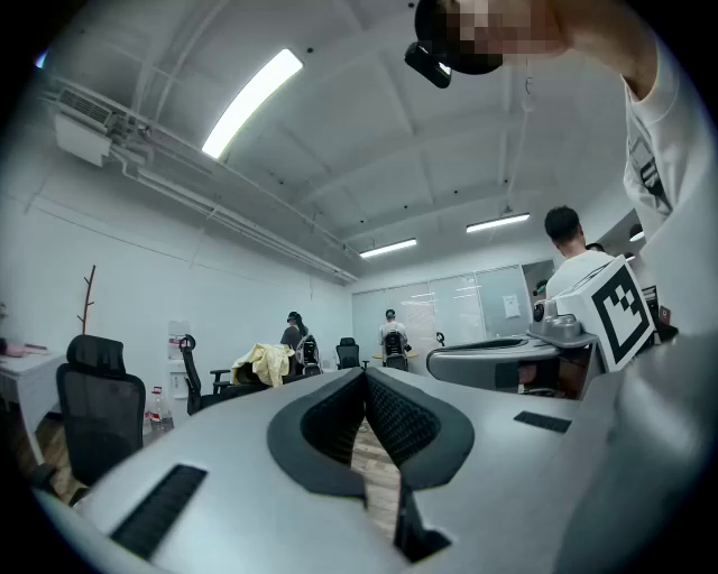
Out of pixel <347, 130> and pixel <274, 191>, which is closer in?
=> pixel <347, 130>
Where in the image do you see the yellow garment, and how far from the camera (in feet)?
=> <260, 364>, 2.1 feet
